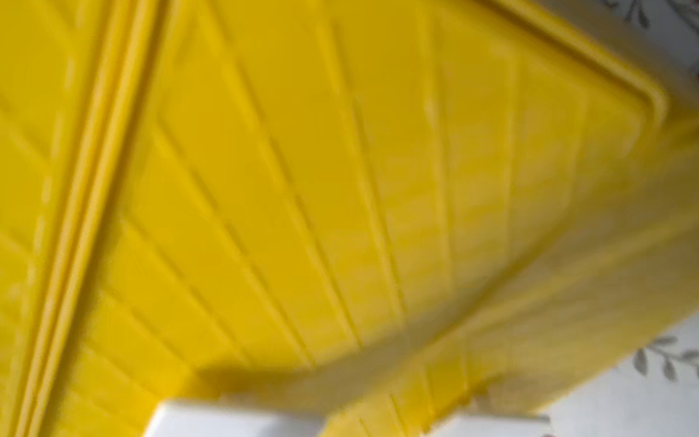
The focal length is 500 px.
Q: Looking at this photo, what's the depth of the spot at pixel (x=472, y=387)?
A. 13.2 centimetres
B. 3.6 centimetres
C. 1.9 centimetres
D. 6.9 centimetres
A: A.
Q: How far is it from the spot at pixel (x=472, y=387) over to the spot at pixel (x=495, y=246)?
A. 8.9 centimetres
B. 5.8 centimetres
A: B.
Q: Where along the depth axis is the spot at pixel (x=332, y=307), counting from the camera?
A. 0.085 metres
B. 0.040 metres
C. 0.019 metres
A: A.
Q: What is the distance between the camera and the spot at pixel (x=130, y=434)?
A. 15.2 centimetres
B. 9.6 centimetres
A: B.
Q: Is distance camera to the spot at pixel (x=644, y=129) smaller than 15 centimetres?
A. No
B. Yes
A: B.
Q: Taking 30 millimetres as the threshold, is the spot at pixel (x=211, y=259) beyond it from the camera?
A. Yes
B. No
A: A.
